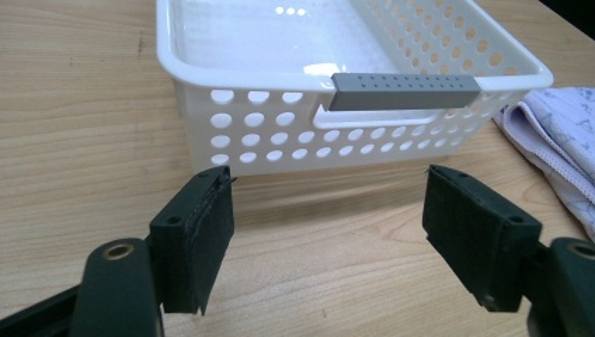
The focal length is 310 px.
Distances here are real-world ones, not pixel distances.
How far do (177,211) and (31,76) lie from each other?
0.659ft

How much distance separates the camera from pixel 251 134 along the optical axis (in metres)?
0.150

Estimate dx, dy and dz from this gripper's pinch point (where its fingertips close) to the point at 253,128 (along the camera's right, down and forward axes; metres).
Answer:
(-0.031, -0.027, 0.033)

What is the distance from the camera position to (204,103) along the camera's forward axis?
12.6cm

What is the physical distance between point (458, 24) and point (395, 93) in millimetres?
145

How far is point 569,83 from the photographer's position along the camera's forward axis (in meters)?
0.368

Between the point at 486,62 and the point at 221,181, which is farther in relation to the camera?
the point at 486,62

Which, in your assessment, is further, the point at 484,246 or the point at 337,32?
the point at 337,32

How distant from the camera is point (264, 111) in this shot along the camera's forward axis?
0.455ft

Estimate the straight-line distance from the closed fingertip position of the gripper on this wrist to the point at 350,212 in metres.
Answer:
0.081

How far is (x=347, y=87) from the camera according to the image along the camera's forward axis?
124 millimetres

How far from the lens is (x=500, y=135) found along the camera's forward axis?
272 millimetres

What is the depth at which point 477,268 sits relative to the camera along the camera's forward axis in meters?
0.077

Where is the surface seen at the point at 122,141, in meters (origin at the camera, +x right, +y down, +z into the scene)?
(-0.105, -0.017, 0.182)

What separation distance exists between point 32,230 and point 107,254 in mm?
115

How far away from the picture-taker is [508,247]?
0.069 metres

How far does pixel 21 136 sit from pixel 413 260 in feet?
0.766

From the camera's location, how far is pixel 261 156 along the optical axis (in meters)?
0.169

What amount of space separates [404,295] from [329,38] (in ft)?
0.792

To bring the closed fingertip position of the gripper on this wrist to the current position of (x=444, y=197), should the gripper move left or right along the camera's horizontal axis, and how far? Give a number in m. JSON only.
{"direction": "right", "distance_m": 0.035}

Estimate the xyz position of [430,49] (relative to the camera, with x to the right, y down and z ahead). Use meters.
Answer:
(0.110, -0.099, 0.253)

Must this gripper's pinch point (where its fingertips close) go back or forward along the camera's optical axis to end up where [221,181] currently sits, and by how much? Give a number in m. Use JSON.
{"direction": "back", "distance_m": 0.021}

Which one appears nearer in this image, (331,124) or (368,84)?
(368,84)

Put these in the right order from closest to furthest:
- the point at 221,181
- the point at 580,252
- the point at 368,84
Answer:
the point at 580,252 → the point at 221,181 → the point at 368,84

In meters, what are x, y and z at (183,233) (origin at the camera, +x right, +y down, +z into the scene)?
(-0.025, 0.014, 0.066)

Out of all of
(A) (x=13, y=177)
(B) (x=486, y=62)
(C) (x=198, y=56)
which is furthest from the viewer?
(C) (x=198, y=56)
